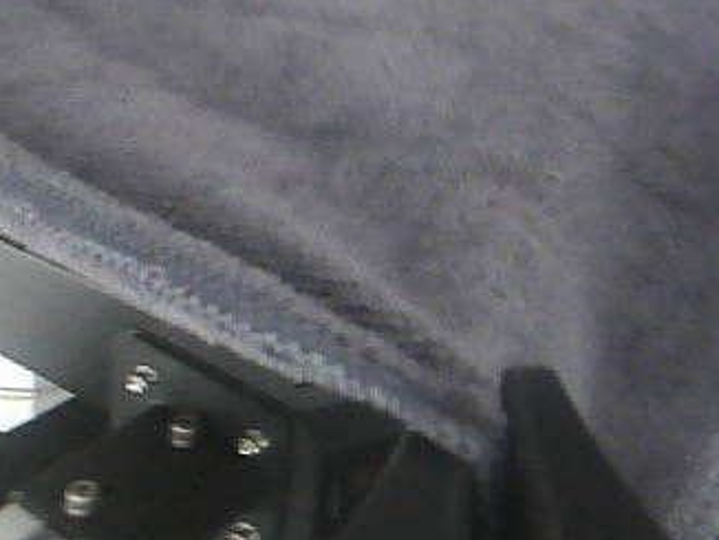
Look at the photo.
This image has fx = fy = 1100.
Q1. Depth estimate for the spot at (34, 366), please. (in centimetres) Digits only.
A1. 50.2

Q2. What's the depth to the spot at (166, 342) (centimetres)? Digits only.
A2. 38.6

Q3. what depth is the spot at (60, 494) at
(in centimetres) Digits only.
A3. 35.4

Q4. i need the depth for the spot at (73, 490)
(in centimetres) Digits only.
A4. 34.9

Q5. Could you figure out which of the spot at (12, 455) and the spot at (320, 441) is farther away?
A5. spot at (12, 455)

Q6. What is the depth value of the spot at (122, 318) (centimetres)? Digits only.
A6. 46.4

